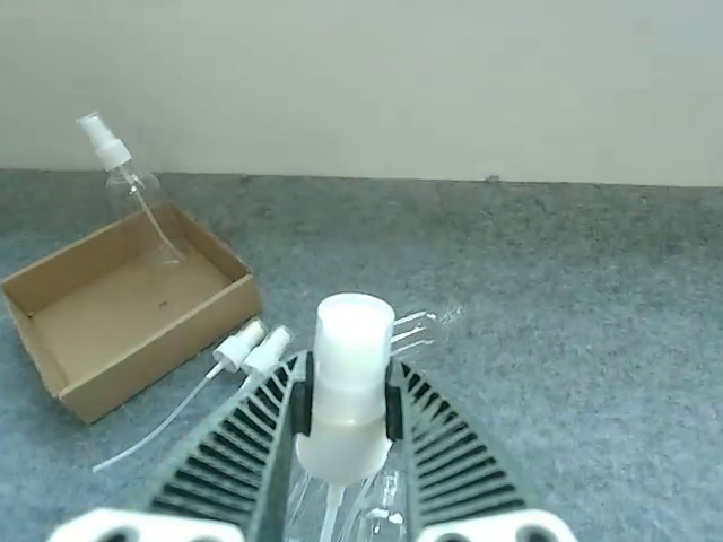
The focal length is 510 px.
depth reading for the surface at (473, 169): 0.502m.
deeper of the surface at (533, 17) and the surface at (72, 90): The surface at (72, 90).
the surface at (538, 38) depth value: 0.406m.
